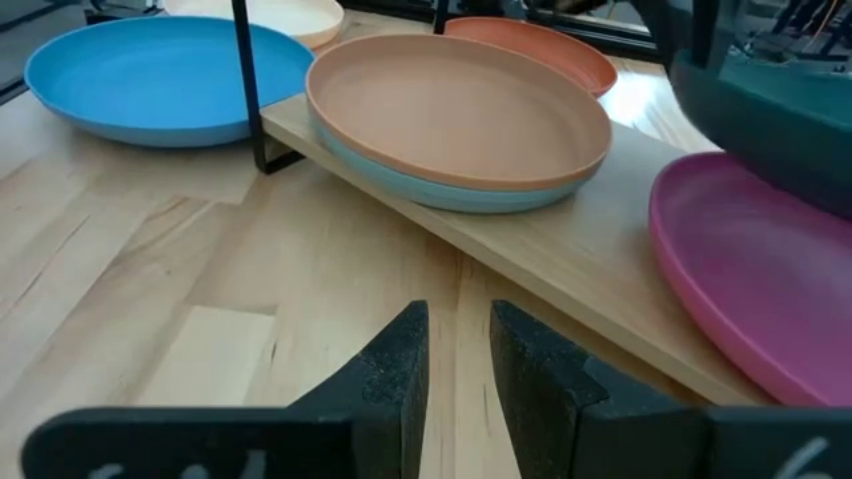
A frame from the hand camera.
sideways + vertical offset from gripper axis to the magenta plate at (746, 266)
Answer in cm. You'd move 16.1 cm right and 3.6 cm down.
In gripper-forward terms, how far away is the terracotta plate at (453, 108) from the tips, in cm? It's 21.0 cm.
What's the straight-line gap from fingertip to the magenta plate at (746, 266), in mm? Approximately 200 mm.
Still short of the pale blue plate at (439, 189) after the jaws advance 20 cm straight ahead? nope
